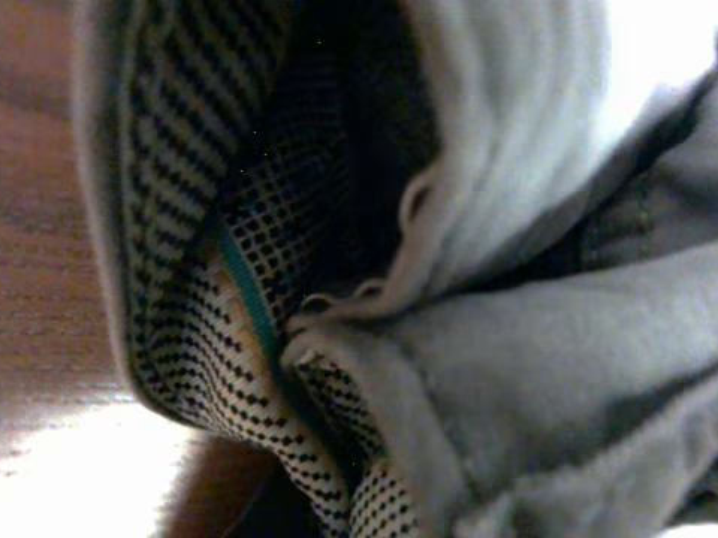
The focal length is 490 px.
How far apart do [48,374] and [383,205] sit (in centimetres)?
7.6

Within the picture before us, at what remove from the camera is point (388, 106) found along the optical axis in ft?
0.331

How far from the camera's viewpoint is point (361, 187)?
104 mm

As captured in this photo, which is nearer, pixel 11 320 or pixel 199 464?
pixel 11 320

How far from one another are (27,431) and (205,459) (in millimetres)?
38

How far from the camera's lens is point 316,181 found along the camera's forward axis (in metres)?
0.098

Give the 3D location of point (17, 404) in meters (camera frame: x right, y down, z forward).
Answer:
(-0.066, 0.026, 0.092)

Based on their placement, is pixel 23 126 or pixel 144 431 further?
pixel 144 431

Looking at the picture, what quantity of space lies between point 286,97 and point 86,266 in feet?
0.168

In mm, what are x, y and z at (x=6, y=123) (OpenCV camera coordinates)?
(-62, -26, 83)

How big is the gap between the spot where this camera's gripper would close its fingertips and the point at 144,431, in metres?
0.046

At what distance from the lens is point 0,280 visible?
87 mm

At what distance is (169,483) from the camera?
0.364 ft

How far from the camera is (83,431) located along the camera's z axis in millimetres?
99

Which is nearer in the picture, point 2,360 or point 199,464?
point 2,360

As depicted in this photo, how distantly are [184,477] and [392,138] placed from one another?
9.1cm

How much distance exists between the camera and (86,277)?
0.094 meters

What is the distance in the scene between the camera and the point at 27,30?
82 mm

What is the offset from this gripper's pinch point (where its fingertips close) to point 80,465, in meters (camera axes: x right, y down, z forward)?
(-0.056, 0.007, 0.005)

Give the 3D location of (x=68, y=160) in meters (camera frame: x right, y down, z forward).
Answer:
(-0.054, -0.020, 0.089)

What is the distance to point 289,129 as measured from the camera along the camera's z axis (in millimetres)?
94
